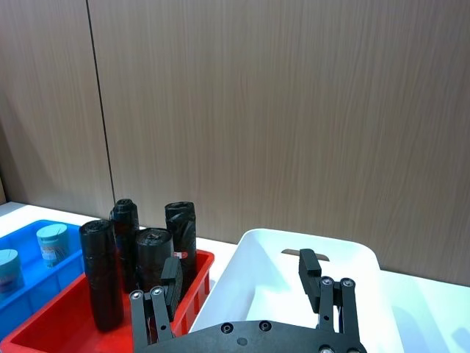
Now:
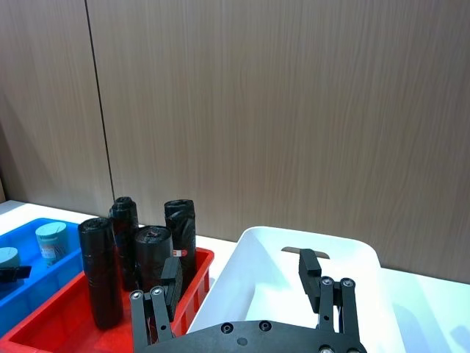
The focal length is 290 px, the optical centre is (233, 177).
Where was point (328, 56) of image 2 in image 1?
[328, 60]
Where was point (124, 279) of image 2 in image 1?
[125, 281]
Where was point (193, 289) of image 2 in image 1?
[194, 291]
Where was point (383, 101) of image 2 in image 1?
[383, 104]
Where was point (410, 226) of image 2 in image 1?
[409, 229]
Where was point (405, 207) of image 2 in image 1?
[404, 209]
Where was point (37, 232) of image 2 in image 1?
[38, 234]
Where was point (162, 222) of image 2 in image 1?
[163, 224]
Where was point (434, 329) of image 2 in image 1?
[433, 331]
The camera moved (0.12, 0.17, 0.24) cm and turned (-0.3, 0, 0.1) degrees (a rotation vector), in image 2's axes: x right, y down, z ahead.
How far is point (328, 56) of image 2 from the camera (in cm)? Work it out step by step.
In image 1: (328, 60)
Lens distortion: small
With the camera's turn undone = (328, 60) rotated by (0.3, 0, -0.1) degrees = (328, 58)
Parallax in y = 58 - 56 = 2 px, too small to triangulate
Depth ≈ 48.1 cm
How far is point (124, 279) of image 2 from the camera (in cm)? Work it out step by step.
In image 1: (125, 281)
Lens distortion: small
With the camera's turn undone = (125, 281) rotated by (0.3, 0, -0.1) degrees = (125, 279)
Parallax in x = 125 - 124 = 1 px, too small to triangulate
Depth ≈ 48.5 cm
